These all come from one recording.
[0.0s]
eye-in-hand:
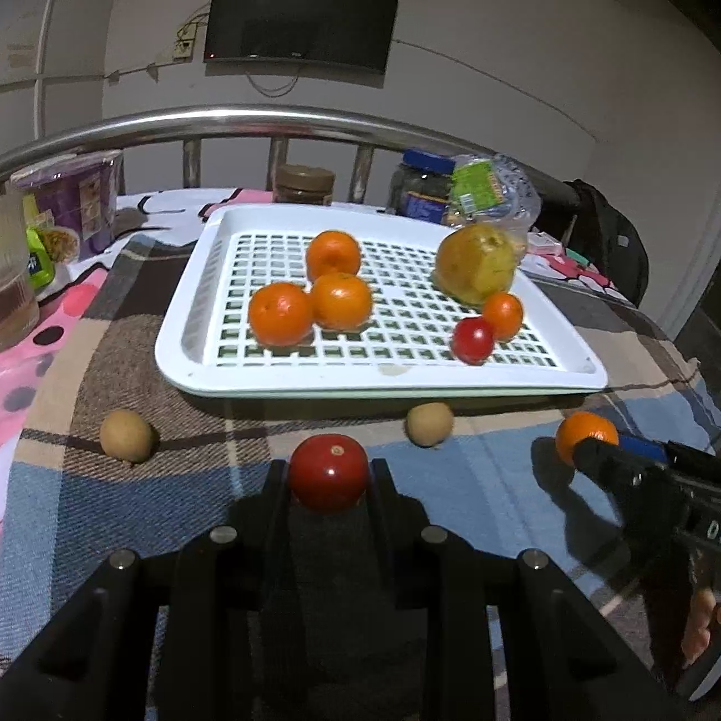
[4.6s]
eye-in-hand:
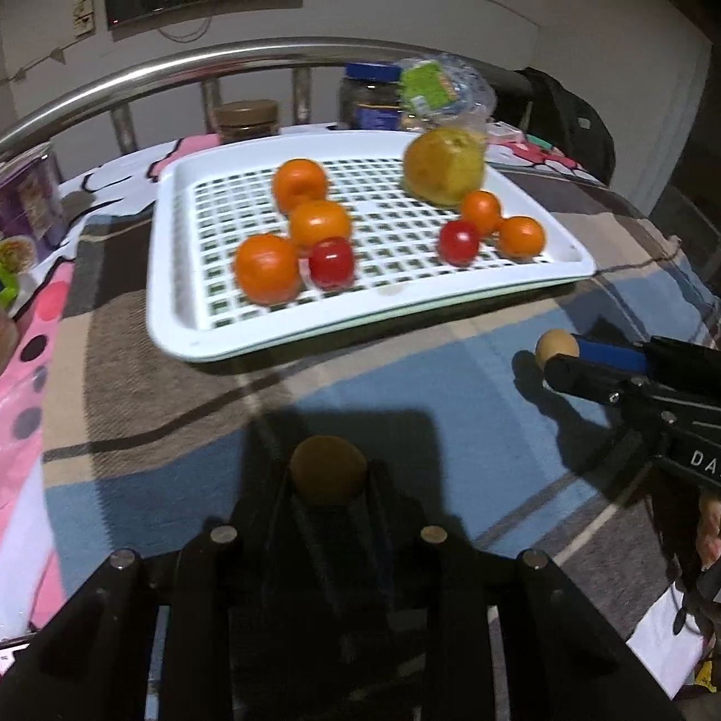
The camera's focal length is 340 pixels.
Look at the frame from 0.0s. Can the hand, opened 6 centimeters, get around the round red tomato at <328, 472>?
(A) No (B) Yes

B

